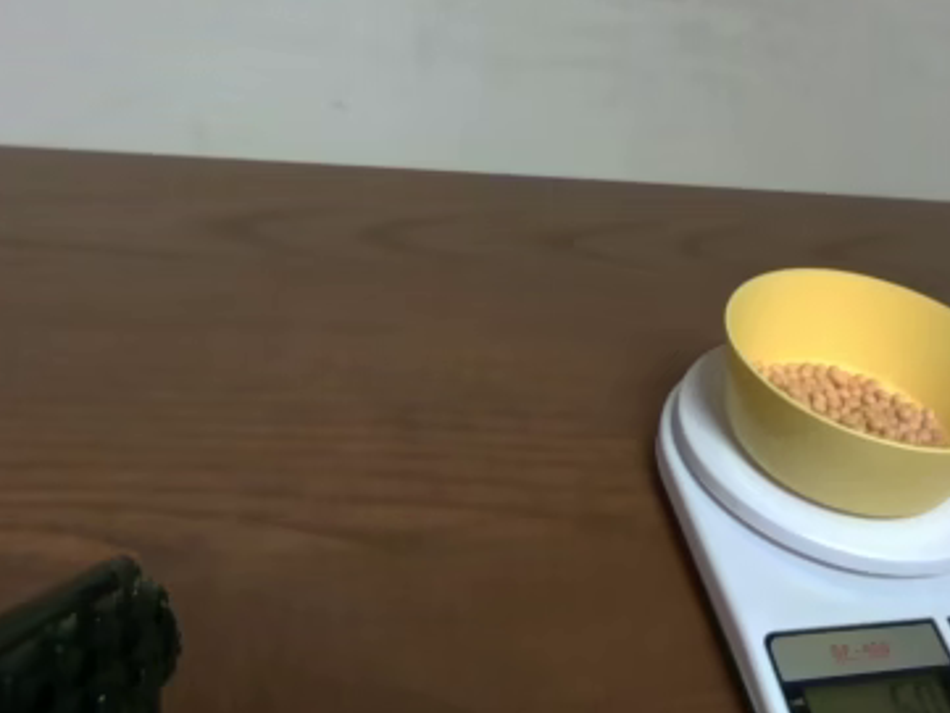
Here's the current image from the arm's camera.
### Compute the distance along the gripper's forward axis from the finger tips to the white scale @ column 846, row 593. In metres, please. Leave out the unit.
0.158

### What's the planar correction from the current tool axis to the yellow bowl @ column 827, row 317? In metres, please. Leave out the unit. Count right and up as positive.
[0.111, -0.096]

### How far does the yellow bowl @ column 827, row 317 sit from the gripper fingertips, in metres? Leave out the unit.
0.312

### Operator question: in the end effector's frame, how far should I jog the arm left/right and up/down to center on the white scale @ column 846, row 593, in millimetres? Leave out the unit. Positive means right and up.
[95, -148]

